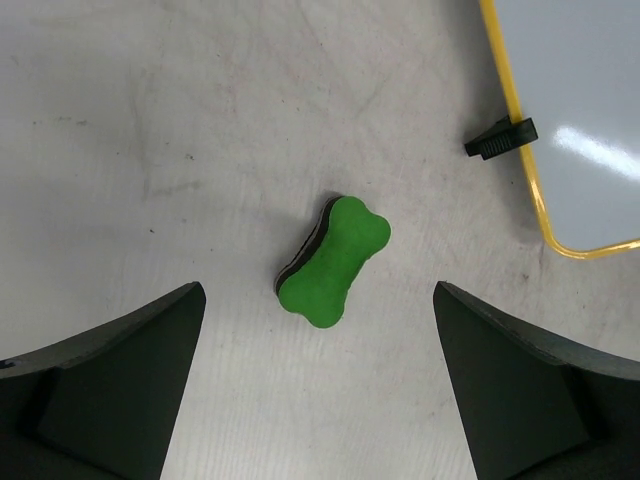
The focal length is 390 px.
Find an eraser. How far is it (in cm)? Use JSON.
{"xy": [335, 262], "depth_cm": 21.3}
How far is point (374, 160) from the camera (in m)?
0.228
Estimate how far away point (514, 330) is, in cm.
9.7
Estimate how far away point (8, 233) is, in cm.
18.2
